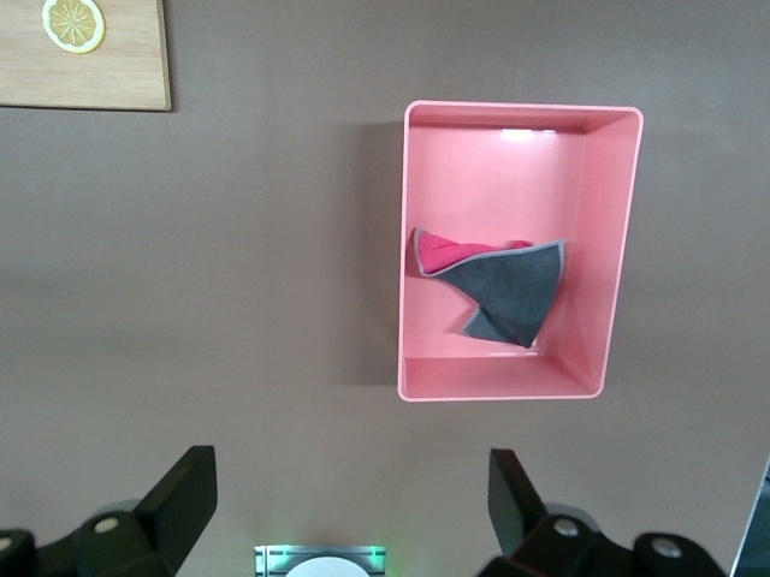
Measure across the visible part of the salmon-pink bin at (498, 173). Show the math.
Physical span ≈ 25.1 cm
Edges: (401, 250), (623, 257)
Span in pixels = √((623 − 401)² + (257 − 250)²) = 222 px
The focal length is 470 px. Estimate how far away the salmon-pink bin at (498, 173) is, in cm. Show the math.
Depth = focal length × physical span / span in pixels = 470 × 25.1 / 222 = 53.1 cm
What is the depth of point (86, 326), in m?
0.58
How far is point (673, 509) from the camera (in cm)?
71.2
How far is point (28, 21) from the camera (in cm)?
48.2
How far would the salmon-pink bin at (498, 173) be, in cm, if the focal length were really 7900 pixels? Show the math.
Depth = focal length × physical span / span in pixels = 7900 × 25.1 / 222 = 893.2 cm
